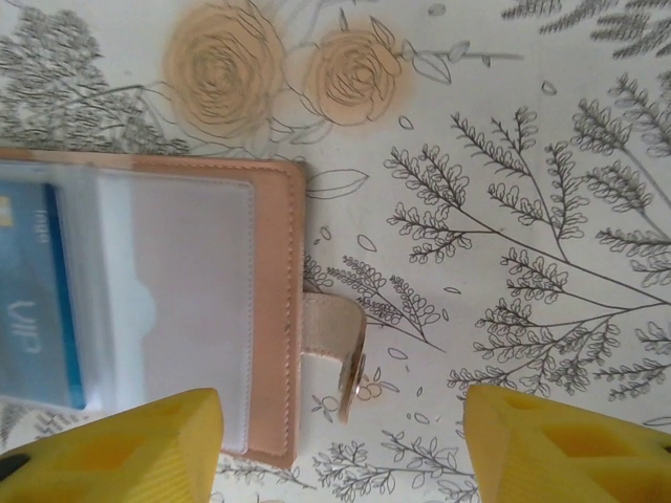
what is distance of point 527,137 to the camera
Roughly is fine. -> It's 11 cm away.
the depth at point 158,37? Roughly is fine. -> Roughly 13 cm from the viewpoint.
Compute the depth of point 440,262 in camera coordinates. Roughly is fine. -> It's roughly 12 cm from the lens.
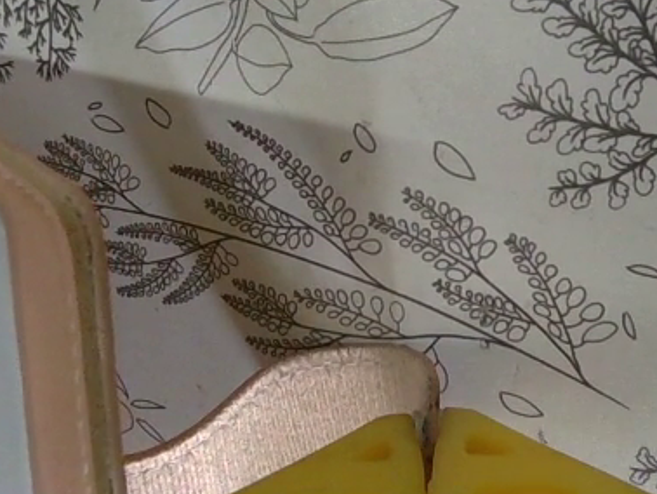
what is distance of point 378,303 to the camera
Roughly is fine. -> It's 10 cm away.
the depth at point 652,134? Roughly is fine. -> Roughly 8 cm from the viewpoint.
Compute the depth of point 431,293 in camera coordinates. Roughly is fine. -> It's roughly 10 cm from the lens.
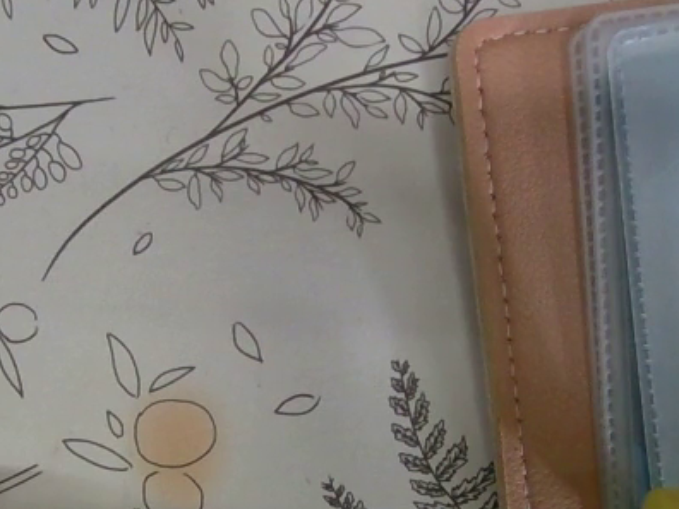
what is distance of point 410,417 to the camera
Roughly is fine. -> It's 10 cm away.
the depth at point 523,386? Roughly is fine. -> Roughly 10 cm from the viewpoint.
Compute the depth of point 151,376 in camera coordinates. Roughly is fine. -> It's roughly 10 cm from the lens.
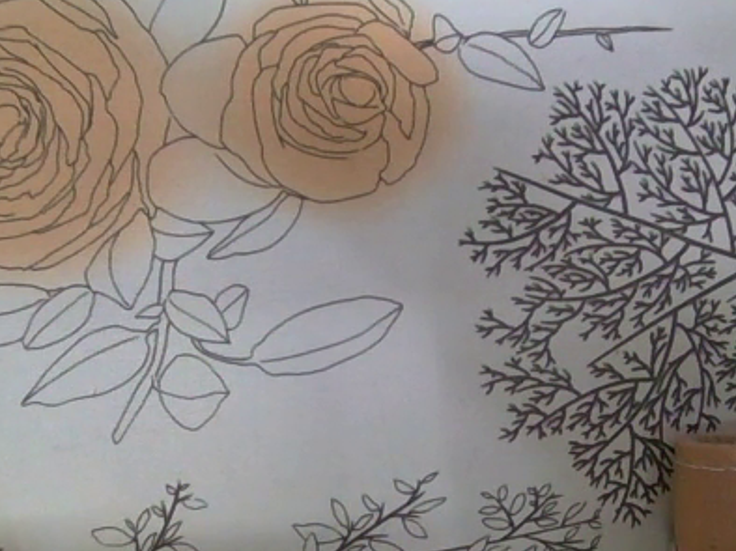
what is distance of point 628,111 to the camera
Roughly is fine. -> It's 10 cm away.
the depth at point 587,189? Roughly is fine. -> Roughly 10 cm from the viewpoint.
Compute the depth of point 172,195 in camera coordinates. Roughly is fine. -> It's roughly 10 cm from the lens.
